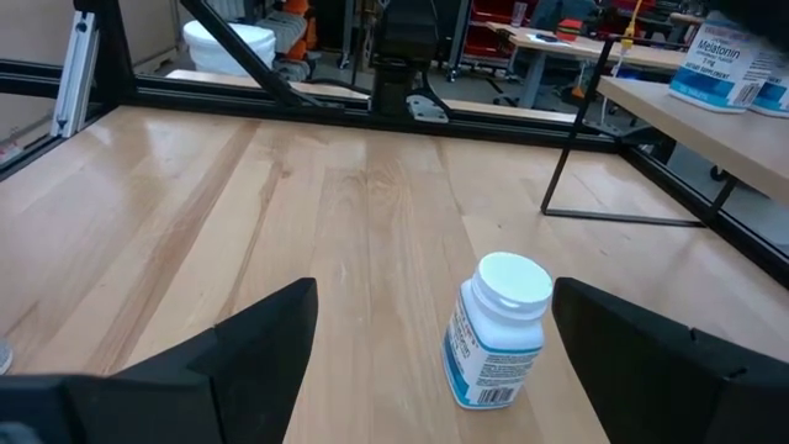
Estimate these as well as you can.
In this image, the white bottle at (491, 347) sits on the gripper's right.
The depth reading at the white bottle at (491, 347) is 19.8 centimeters.
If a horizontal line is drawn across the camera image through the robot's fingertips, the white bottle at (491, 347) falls below it.
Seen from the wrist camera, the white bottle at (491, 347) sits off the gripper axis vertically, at 7.2 centimeters down.
